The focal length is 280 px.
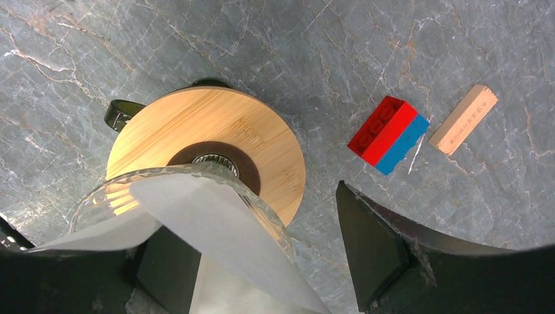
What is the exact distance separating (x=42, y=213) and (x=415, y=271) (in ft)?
1.029

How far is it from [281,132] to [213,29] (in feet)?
0.390

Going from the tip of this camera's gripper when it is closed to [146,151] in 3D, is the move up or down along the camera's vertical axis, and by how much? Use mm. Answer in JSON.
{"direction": "up", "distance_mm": 20}

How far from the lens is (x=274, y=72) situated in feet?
0.819

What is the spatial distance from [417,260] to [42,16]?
277 mm

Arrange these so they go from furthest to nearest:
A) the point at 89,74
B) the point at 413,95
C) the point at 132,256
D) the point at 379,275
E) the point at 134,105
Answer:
the point at 413,95, the point at 89,74, the point at 134,105, the point at 379,275, the point at 132,256

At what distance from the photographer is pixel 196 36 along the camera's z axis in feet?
0.746

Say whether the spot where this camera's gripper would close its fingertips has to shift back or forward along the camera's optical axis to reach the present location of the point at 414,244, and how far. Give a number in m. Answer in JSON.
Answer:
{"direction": "back", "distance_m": 0.078}

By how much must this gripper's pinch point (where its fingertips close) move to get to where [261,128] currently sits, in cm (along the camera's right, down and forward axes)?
(-0.7, -3.4, 1.7)

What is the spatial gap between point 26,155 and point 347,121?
0.943ft

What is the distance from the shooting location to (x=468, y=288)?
0.171ft

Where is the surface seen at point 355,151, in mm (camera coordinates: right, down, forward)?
(77, -6, 274)

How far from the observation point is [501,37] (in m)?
0.278

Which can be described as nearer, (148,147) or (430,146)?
(148,147)

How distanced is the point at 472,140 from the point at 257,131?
0.914ft

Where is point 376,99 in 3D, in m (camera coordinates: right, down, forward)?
(0.099, -0.057, 0.278)

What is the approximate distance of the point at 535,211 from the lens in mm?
384

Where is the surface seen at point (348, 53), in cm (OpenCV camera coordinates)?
(6.6, -9.4, 25.6)

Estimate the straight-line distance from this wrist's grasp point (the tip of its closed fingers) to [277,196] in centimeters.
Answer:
3.8

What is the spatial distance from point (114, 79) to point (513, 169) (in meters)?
0.449

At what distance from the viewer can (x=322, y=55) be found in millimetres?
252

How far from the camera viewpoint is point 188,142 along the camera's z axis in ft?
0.530

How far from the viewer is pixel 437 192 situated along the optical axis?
338mm

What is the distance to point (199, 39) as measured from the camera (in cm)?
22.9

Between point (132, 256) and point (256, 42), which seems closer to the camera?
point (132, 256)

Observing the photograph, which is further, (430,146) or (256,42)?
(430,146)

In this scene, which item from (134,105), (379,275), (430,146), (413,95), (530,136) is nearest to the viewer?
(379,275)
